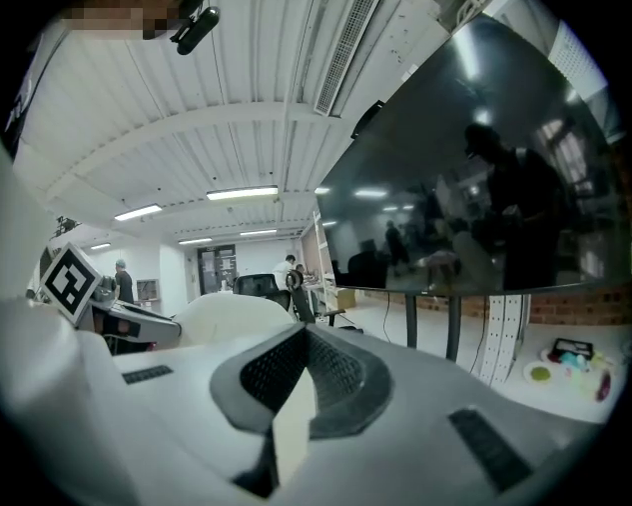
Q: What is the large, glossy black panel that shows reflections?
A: A TV or monitor screen
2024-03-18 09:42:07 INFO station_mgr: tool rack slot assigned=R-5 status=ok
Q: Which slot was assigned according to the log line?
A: The assigned slot was R-5.
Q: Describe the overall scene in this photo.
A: This is a wide, fisheye view of a bright indoor workspace with a white ceiling and strip lights, seen over a pale gripper with dark jaws. A big dark screen on a stand fills the upper right, and a white surface with small colourful items is at the lower right. A few people and some equipment are in the background.
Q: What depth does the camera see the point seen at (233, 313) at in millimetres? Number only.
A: 225
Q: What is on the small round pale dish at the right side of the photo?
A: Something round and green
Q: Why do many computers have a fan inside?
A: The fan moves air over the parts to keep them from overheating.
